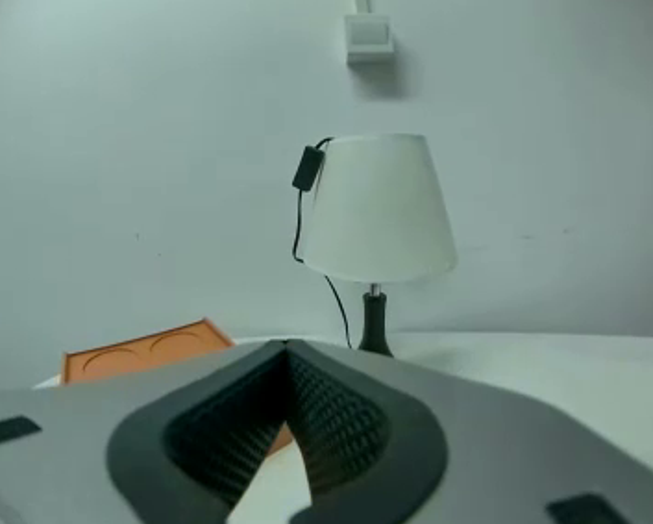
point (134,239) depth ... 53.3 cm
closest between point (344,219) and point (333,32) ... point (344,219)
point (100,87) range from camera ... 43.3 cm
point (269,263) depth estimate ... 55.1 cm
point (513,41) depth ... 43.9 cm
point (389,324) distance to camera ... 58.9 cm
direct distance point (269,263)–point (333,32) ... 48.2 cm
